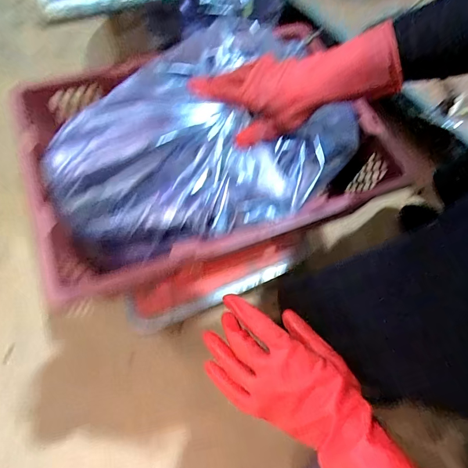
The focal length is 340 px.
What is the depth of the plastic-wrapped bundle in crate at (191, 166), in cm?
44.6
